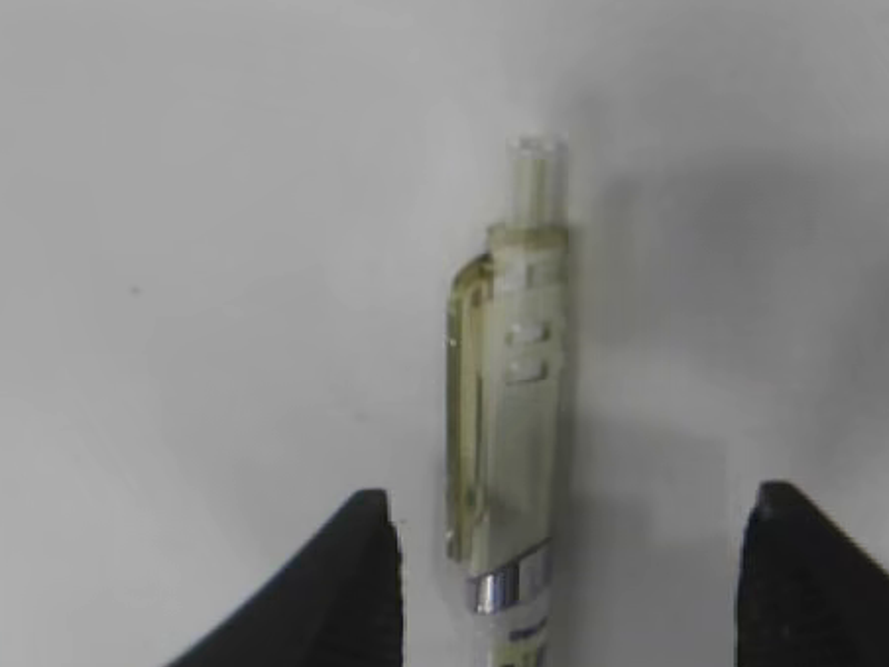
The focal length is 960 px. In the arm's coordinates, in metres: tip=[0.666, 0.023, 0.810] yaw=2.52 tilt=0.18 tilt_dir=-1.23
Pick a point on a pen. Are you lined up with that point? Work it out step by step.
Pen: pixel (508, 524)
Where the gripper would land: (576, 458)
Gap right in the picture ≈ -0.009 m
Gap up in the picture ≈ -0.006 m
Picture right, in the arm's axes = (cos(yaw), sin(yaw)) = (cos(2.52), sin(2.52)) = (-0.813, 0.582)
Picture up, in the arm's axes = (-sin(yaw), cos(yaw)) = (-0.582, -0.813)
Move = gap right × picture right + gap up × picture up = -0.009 × (-0.813, 0.582) + (-0.006) × (-0.582, -0.813) = (0.011, 0.000) m
Target = tip + move = (0.666, 0.023) + (0.011, 0.000) = (0.677, 0.023) m
Distance to move = √(0.011² + 0.000²) = 0.011 m
Lined up (within 0.02 m)? 0.011 < 0.02, so yes
